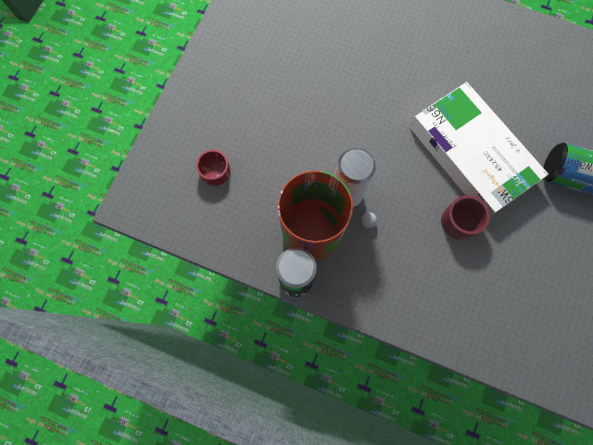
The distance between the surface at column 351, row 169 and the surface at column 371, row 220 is 12.5 cm.
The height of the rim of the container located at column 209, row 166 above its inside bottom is 2.7 cm.
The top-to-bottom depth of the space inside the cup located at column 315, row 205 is 14.5 cm.
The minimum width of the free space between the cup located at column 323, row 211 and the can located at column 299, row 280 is 0.7 cm.
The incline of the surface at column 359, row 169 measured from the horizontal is 0°.
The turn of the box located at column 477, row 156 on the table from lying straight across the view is 55°.
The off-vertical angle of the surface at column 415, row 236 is 90°.
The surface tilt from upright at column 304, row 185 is 1°.
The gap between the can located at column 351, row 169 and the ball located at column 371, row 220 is 1.8 cm.
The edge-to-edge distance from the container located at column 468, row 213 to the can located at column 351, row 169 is 13.1 cm.
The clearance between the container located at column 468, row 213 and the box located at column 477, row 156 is 0.7 cm.
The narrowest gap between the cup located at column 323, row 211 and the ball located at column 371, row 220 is 3.4 cm.
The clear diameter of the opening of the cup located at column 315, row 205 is 9.4 cm.
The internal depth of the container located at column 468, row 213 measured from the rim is 4.3 cm.
